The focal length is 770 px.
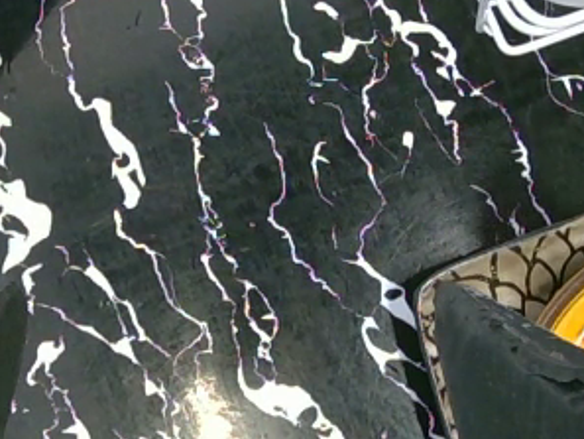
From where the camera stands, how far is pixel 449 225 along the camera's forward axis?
32.6cm

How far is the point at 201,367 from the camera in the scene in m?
0.324

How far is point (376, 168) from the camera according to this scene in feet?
1.081

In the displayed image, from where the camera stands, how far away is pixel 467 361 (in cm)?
13.5

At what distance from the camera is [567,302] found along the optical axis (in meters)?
0.294

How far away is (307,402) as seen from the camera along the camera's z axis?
0.320m

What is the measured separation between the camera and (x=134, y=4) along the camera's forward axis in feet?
1.125

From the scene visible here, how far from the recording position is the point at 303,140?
33.2 cm

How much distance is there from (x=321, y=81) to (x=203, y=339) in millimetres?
122

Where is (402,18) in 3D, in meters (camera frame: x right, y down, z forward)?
(0.048, -0.088, 0.336)

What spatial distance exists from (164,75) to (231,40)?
0.111 feet

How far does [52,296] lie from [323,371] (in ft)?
0.399

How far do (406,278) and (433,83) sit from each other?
8.4 cm

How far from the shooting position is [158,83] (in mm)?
338

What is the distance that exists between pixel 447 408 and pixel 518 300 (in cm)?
5.1

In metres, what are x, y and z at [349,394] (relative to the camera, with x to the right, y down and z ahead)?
(0.023, 0.072, 0.320)

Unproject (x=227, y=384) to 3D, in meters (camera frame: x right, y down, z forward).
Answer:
(-0.028, 0.069, 0.322)

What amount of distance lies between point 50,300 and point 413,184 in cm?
16.5
